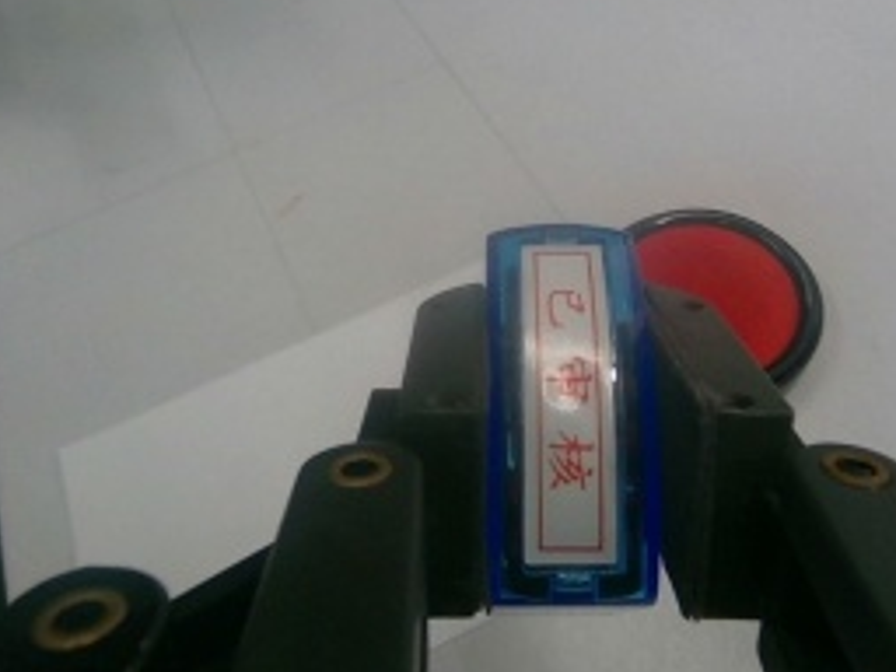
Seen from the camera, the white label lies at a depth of 9.7 cm.
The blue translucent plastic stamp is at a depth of 8.8 cm.
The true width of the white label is 1.0 cm.
